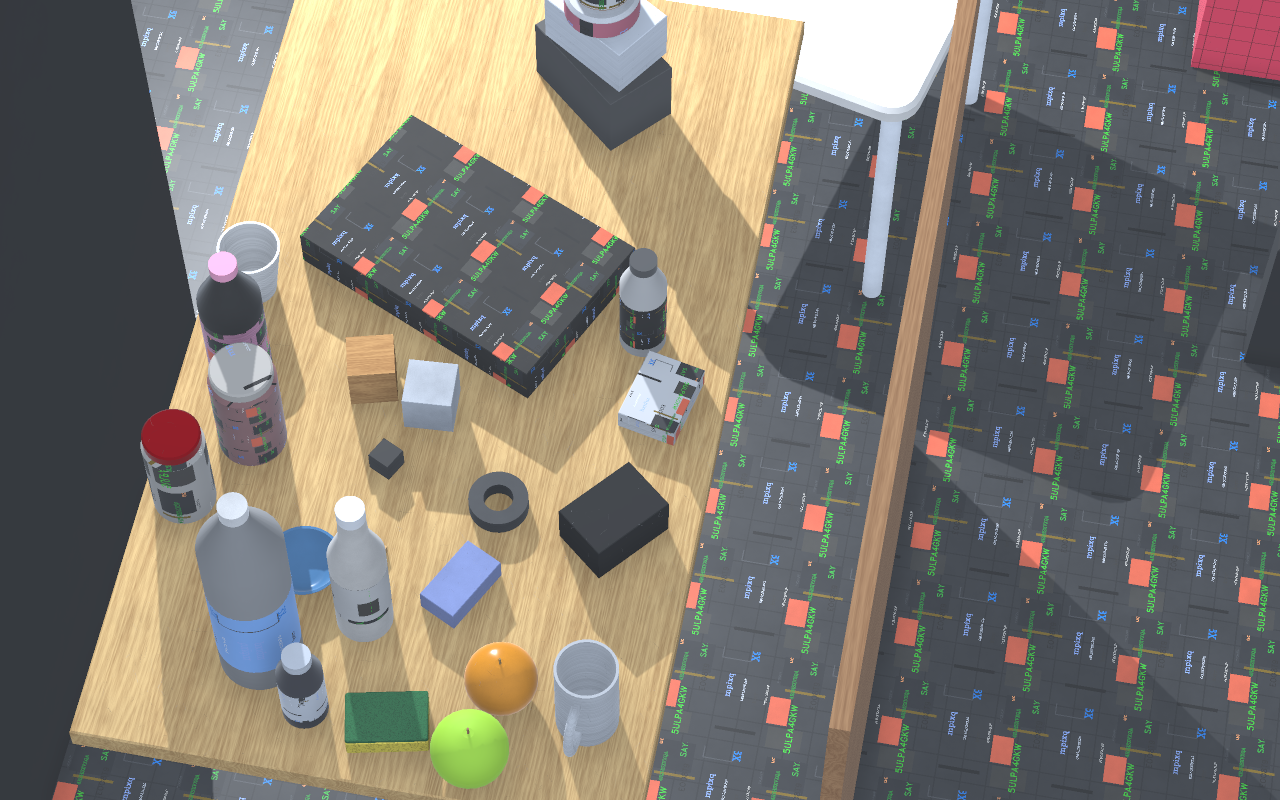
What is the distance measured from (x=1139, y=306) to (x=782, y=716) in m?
0.843

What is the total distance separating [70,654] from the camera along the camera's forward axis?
14.278 feet

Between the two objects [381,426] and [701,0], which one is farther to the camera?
[701,0]

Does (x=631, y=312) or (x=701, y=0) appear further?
(x=701, y=0)

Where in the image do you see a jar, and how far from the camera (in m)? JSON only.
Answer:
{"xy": [178, 466], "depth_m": 3.426}

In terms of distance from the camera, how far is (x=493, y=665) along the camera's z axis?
11.045 ft

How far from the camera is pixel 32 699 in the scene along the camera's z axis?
165.31 inches

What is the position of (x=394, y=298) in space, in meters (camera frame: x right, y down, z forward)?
(-0.269, -0.111, 3.631)

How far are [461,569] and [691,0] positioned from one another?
1.274 meters

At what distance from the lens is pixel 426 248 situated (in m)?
3.652

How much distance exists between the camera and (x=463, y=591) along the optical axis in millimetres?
3457

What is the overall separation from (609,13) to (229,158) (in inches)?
54.99

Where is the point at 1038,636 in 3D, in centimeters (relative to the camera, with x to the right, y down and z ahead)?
(54.2, 32.2, 451.0)

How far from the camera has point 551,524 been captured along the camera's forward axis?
139.01 inches

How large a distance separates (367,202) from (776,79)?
1.668ft

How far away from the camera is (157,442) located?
3421 millimetres

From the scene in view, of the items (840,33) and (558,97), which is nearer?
(558,97)

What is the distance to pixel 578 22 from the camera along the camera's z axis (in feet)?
11.981
